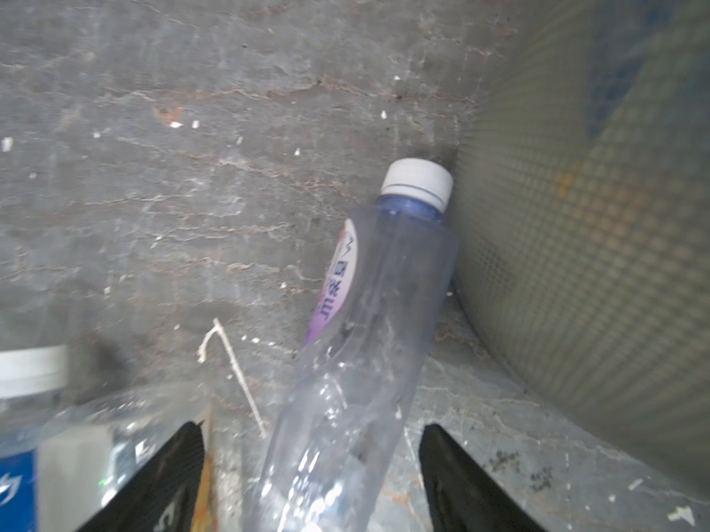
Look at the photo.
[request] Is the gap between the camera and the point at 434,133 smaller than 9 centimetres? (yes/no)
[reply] No.
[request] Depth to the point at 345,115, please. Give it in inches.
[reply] 7.5 inches.
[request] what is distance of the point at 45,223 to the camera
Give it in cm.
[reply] 17.5 centimetres.
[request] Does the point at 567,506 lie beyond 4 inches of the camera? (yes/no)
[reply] Yes.
